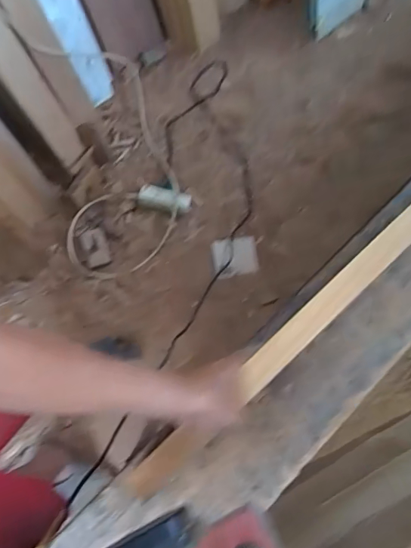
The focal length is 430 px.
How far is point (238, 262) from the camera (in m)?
1.36
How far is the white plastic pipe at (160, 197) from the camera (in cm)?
139.9
